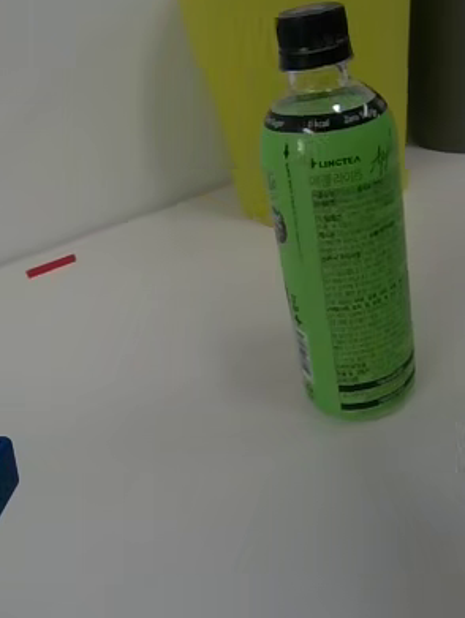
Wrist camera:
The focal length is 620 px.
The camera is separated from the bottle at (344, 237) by 274 mm.
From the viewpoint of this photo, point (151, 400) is 389 mm away.
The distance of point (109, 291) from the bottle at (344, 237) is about 290 mm.
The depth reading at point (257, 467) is 323 mm.
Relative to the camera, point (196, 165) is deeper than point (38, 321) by 141 mm.
